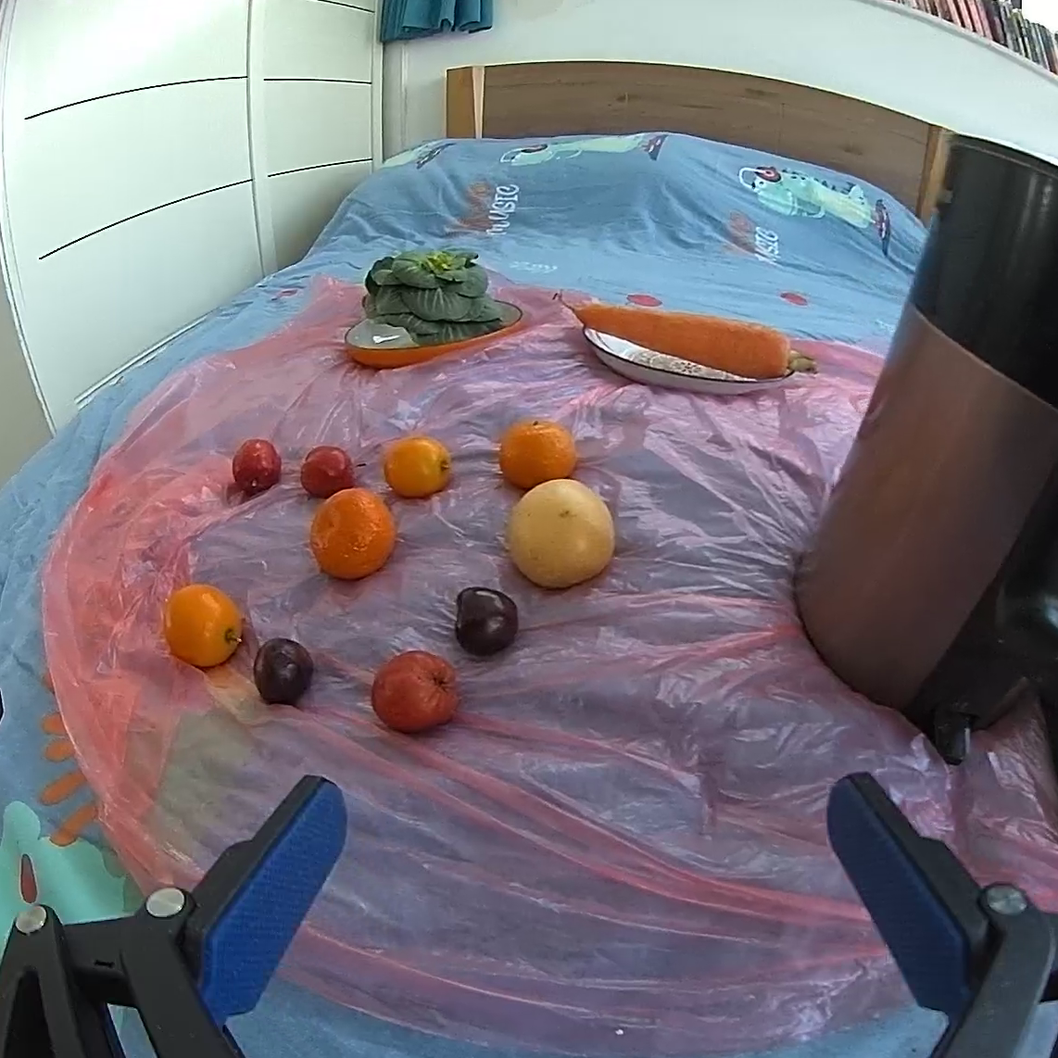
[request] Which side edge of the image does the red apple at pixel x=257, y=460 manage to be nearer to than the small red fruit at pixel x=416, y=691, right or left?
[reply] left
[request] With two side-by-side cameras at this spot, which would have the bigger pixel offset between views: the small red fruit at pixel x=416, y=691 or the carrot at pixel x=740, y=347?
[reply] the small red fruit
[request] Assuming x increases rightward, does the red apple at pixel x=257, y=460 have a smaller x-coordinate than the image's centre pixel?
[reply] yes
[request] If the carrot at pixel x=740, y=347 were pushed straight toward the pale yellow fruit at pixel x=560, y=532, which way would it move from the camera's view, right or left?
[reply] left
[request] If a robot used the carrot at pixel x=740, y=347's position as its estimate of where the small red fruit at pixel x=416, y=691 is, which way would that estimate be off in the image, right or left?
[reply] right
